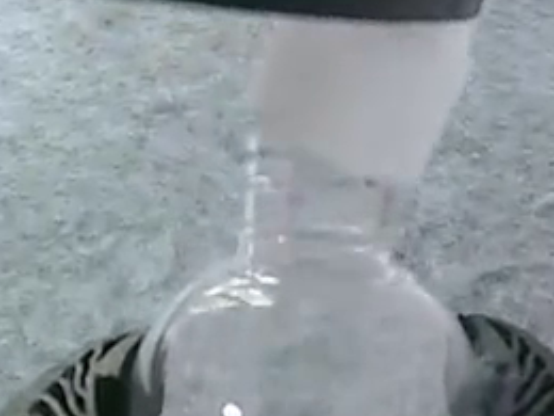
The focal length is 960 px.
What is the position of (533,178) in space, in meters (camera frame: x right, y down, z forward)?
(0.101, -0.012, 0.371)

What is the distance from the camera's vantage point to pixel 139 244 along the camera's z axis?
33.7cm

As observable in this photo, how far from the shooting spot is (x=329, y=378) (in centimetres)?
11.3

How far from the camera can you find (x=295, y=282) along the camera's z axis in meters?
0.117

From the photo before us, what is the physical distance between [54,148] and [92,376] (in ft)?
0.915

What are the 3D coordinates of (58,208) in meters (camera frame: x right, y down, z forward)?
(-0.078, 0.000, 0.355)

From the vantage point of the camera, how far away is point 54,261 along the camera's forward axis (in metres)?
0.334

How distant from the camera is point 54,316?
1.025ft

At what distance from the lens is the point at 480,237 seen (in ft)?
1.127

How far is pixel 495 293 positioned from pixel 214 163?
118 millimetres

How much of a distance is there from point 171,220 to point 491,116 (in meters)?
0.145

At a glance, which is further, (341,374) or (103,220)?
(103,220)

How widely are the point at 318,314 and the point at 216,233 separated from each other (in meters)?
0.226

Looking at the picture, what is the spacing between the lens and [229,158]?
37.1 cm

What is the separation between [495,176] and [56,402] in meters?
0.285

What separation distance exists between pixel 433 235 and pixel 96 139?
13.9 centimetres

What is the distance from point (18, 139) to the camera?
38.7cm

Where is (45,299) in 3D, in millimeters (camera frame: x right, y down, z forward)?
(-74, 29, 318)

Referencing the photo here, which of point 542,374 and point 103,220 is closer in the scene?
point 542,374

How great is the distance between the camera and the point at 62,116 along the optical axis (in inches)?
15.66
